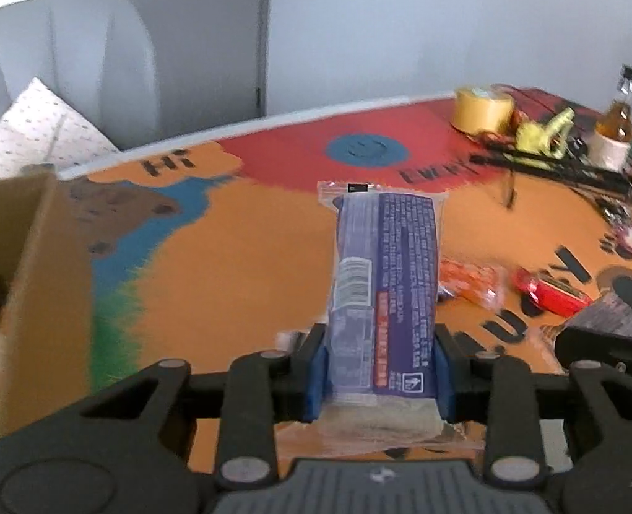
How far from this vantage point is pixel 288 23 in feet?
5.660

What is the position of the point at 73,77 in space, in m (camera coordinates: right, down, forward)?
(-0.559, -0.385, 0.879)

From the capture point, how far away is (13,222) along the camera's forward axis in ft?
0.812

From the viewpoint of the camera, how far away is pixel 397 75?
4.142 feet

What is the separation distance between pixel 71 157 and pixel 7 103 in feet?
0.683

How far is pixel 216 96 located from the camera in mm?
1976

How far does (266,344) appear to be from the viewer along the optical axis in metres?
0.285

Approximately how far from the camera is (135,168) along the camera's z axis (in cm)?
46.3

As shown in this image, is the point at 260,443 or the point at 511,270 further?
the point at 511,270

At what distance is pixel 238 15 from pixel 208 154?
5.305 feet

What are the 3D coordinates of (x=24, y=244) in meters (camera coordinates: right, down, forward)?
(-0.192, -0.004, 0.258)

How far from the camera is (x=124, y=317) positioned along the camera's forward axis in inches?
11.69

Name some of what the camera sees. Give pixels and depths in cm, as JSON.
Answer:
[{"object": "long purple snack pack", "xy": [383, 288], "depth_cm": 14.8}, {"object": "cardboard box", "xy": [39, 269], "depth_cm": 19.2}, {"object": "table", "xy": [238, 257], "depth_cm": 35.4}]

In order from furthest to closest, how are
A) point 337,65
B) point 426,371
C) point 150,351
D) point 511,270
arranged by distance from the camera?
point 337,65
point 511,270
point 150,351
point 426,371

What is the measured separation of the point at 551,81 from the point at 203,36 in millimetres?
1475

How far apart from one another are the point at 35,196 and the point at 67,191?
203mm

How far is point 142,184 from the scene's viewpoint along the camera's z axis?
1.437 ft

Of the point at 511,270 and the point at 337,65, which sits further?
the point at 337,65
